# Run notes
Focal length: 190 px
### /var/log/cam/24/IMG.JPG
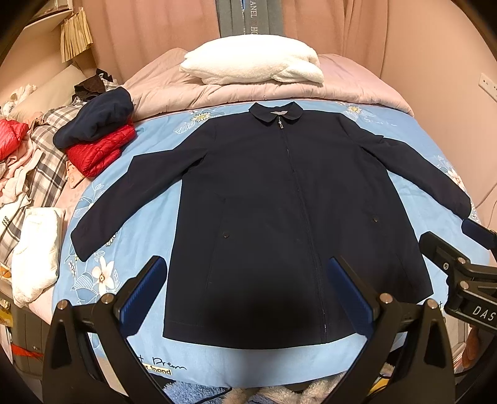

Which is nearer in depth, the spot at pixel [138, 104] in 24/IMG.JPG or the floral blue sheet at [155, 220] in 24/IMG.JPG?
The floral blue sheet at [155, 220] in 24/IMG.JPG.
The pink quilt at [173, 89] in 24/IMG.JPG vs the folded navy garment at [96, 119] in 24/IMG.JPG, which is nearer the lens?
The folded navy garment.
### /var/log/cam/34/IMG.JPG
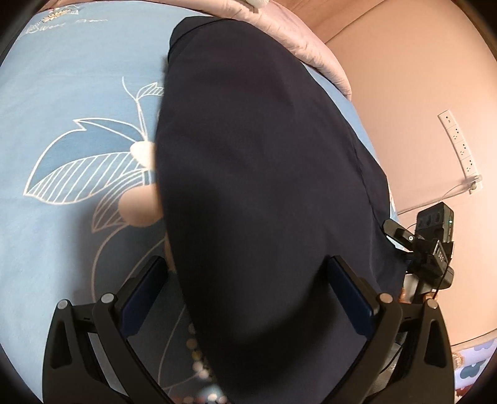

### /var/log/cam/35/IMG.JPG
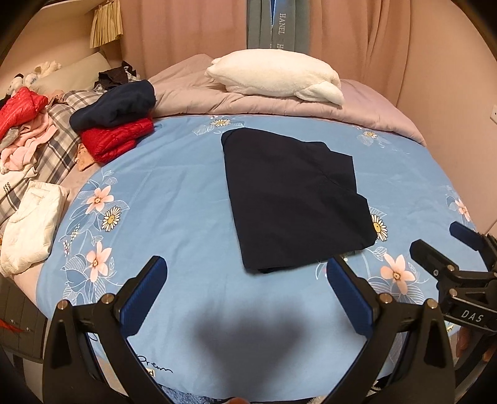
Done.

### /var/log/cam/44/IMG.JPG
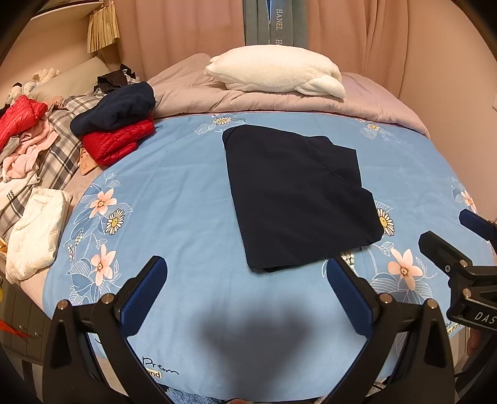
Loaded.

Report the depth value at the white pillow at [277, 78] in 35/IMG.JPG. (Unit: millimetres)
503mm.
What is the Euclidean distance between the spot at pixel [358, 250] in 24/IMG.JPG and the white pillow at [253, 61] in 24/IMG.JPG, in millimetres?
615mm.
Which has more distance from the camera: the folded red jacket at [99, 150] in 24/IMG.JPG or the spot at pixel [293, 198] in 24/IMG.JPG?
The folded red jacket at [99, 150] in 24/IMG.JPG.
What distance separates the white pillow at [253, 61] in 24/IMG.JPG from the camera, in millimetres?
496mm.
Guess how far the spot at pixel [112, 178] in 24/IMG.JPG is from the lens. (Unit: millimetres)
436mm.
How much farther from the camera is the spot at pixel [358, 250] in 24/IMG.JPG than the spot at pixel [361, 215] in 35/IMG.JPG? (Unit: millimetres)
44mm.
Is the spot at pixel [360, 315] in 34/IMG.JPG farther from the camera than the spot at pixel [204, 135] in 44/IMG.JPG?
No.
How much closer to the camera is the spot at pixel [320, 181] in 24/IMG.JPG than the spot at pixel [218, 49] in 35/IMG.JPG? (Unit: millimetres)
457mm.
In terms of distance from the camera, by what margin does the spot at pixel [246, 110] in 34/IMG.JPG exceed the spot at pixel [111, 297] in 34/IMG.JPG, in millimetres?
57mm.
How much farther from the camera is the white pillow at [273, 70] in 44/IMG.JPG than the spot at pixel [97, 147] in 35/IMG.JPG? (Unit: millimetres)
100mm.
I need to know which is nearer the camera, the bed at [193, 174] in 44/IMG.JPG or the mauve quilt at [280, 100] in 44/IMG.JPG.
The bed.
